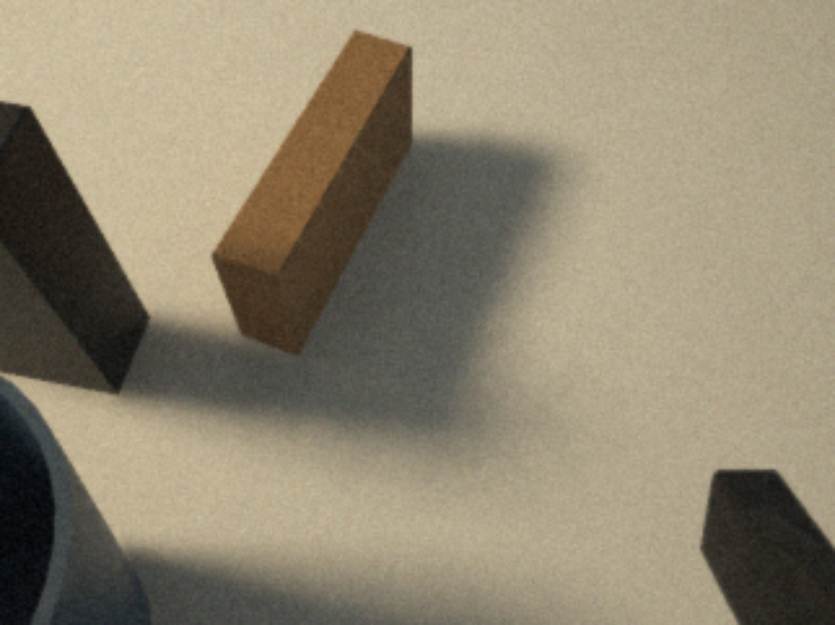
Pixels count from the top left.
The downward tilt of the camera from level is 62°.
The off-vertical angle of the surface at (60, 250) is 0°.
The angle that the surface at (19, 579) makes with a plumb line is 90°.
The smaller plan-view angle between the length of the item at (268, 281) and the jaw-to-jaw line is 67°.
